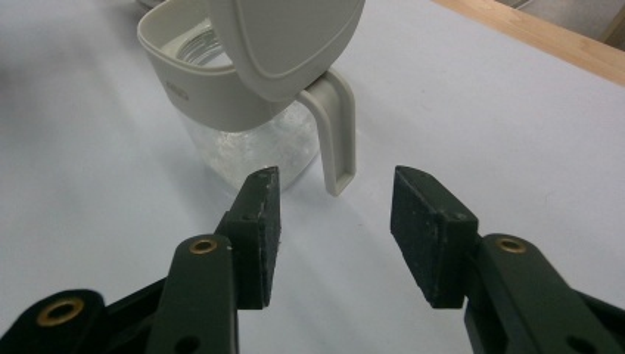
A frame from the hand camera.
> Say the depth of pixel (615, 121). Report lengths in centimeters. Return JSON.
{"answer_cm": 23.4}
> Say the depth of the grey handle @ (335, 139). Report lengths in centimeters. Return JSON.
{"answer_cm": 15.6}
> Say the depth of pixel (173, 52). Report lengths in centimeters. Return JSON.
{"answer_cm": 16.8}
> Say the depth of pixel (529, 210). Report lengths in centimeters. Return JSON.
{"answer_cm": 19.6}
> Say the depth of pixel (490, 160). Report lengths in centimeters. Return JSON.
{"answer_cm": 22.0}
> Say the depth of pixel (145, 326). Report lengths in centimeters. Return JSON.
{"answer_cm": 6.1}
